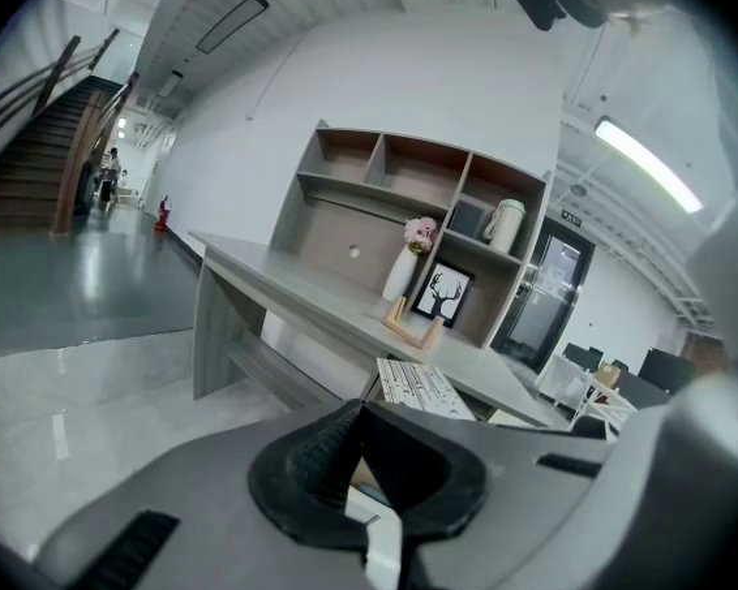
direct distance pixel <256, 193>–pixel <237, 302> (cm): 79.0
direct distance pixel <270, 186>–pixel <441, 353> (cm): 123.3
direct distance pixel <262, 375>–pixel <223, 397> (cm): 32.7
range delta pixel <223, 397> minus pixel <524, 205> (cm): 14.5
pixel <237, 302> range from camera (cm): 69.4
camera range to pixel <270, 186> (cm): 100.9
nearest pick (pixel <441, 353>, pixel <256, 193>): pixel <441, 353>
measured depth of pixel <262, 375> (cm): 65.4
